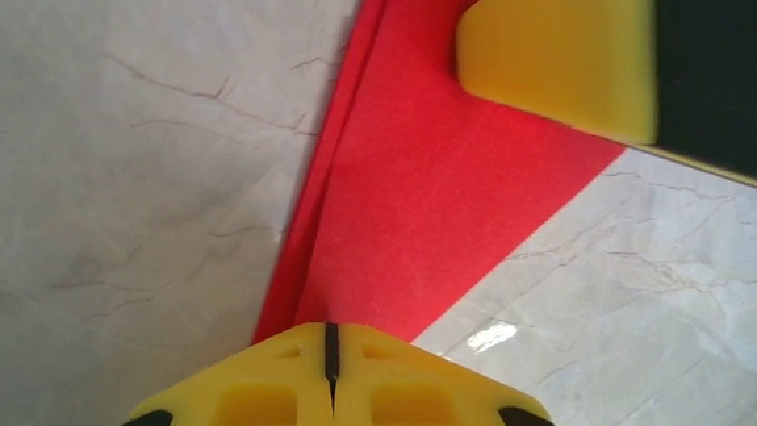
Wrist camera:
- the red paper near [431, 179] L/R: right
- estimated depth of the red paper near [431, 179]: 104 mm
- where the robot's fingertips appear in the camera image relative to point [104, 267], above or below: below
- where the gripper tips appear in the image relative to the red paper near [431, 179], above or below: below
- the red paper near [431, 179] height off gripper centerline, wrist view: 23 mm up
